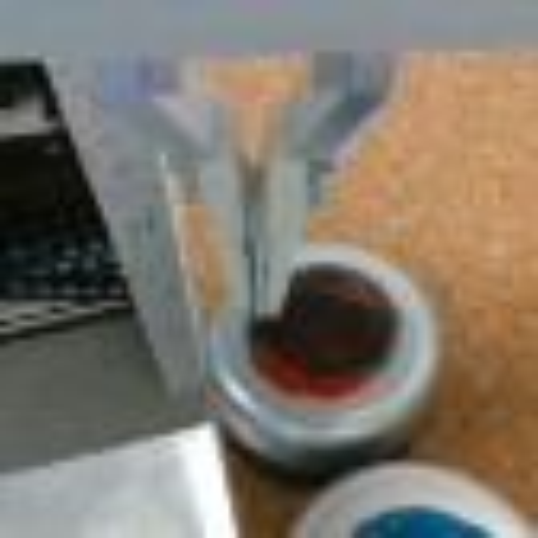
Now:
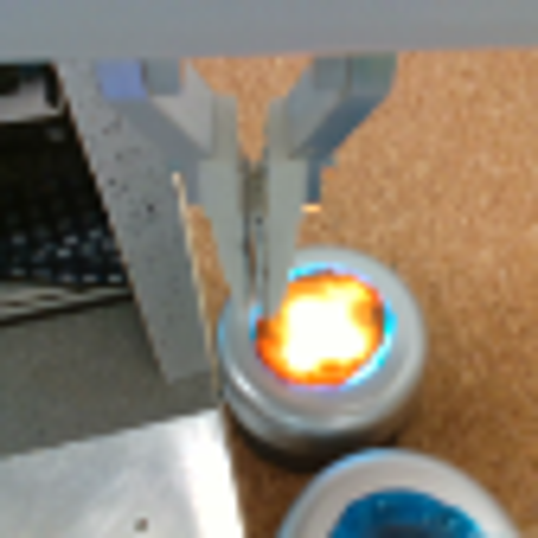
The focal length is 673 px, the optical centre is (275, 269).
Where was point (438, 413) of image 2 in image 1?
[453, 420]
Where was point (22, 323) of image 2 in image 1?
[23, 338]
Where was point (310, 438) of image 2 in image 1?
[314, 451]
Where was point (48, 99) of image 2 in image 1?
[46, 112]
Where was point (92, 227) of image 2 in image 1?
[93, 240]
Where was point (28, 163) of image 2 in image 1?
[27, 177]
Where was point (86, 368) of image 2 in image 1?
[88, 382]
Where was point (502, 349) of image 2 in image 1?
[520, 349]
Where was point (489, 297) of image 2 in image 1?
[504, 294]
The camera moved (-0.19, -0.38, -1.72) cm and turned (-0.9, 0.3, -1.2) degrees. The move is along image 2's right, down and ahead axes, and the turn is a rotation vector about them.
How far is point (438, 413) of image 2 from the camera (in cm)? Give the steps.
Same point in image 1: (453, 420)
Lens distortion: small
With the camera's turn undone = (453, 420) rotated by (0.9, -0.3, 1.2) degrees = (446, 412)
Parallax in x = 446 - 438 = 8 px, too small to triangulate
Depth: about 23.0 cm
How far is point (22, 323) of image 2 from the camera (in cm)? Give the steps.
Same point in image 1: (23, 338)
Lens distortion: small
With the camera's turn undone = (23, 338) rotated by (0.9, -0.3, 1.2) degrees = (18, 322)
Parallax in x = 18 - 22 = -4 px, too small to triangulate
Depth: about 175.1 cm
